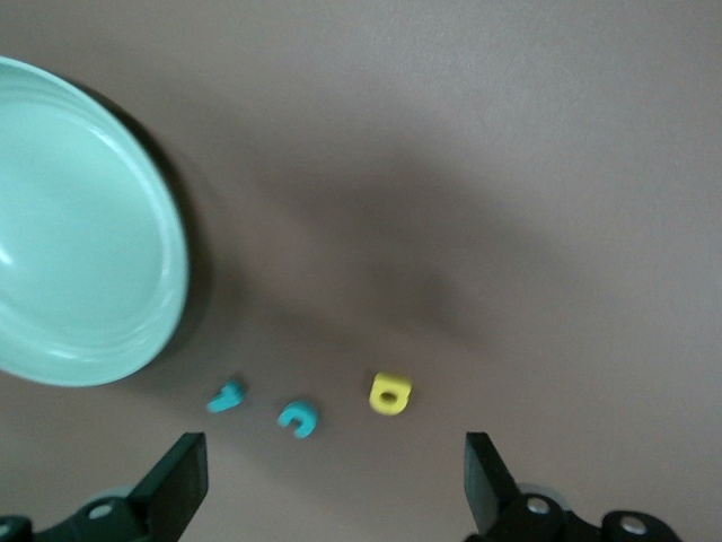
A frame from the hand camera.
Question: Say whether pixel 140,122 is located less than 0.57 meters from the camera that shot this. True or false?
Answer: True.

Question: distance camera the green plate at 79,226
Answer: 0.275 meters.

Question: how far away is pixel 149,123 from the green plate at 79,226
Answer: 0.084 meters.

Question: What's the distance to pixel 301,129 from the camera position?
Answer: 0.239 meters.

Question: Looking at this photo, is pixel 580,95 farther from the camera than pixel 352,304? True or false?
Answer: False.

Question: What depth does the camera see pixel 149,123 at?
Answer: 0.249 meters.

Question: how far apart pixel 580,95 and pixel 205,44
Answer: 0.195 meters.

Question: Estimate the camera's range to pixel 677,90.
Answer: 0.210 meters.

